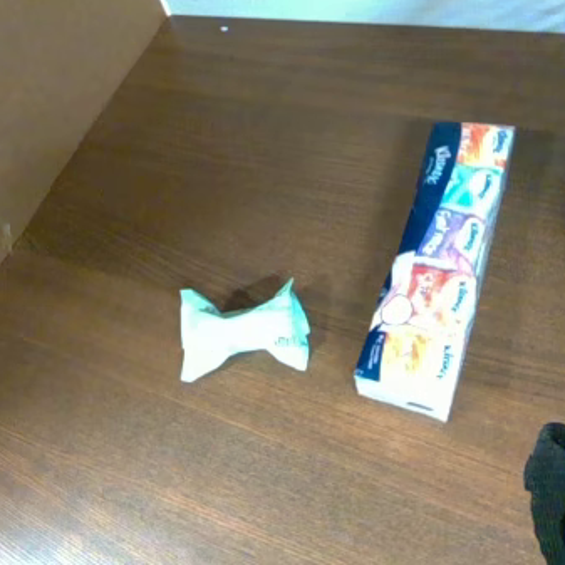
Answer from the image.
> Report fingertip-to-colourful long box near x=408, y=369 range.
The colourful long box near x=408, y=369 sits 331 mm from the gripper's fingertips.
